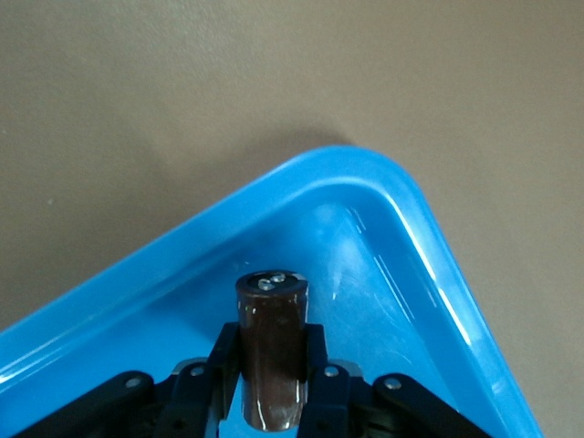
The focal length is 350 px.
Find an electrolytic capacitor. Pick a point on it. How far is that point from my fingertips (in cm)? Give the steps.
Where the fingertips would meet: at (272, 356), depth ≈ 16.4 cm
Electrolytic capacitor: at (272, 351), depth ≈ 14.0 cm
Forward = object depth - fingertip depth = 14.0 - 16.4 = -2.4 cm
Right of the fingertips ≈ 0.1 cm
Down from the fingertips ≈ -1.1 cm
Straight-line distance = sqrt(forward^2 + right^2 + down^2) = sqrt((-2.4)^2 + 0.1^2 + (-1.1)^2) = 2.6 cm
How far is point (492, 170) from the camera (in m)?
0.17
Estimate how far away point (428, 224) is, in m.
0.13
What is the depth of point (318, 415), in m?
0.09
